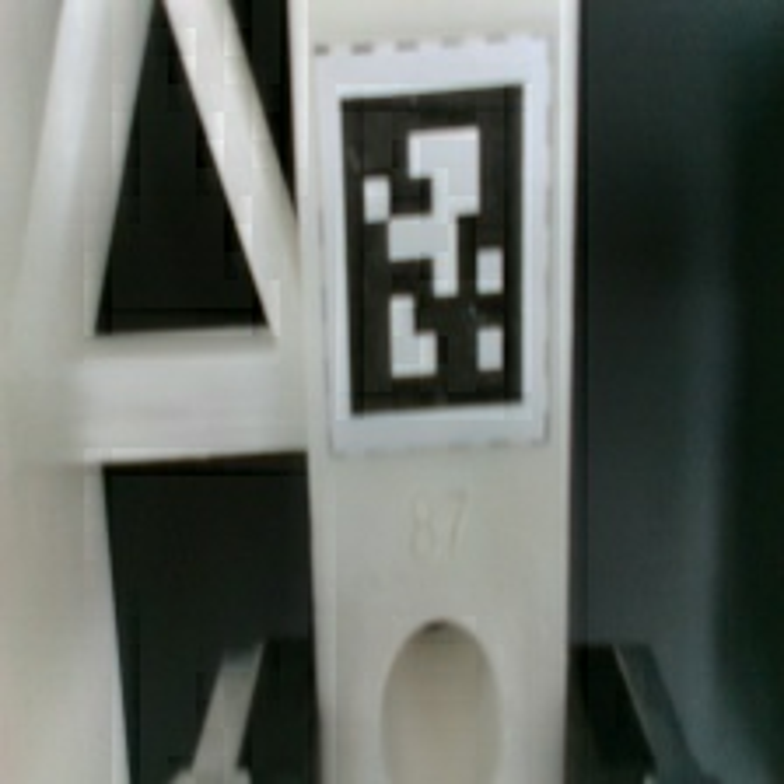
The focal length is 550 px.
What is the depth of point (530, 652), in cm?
6.7
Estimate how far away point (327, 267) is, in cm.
6.1
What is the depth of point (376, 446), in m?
0.064
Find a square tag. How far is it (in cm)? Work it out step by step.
Position in the image: (435, 194)
Opposite edges: (325, 248), (549, 241)
Apparent size = √((549 - 325)² + (248 - 241)²) = 224 px
Actual size ≈ 2.5 cm
Distance = focal length · actual size / apparent size = 550 · 2.5 / 224 = 6.1 cm
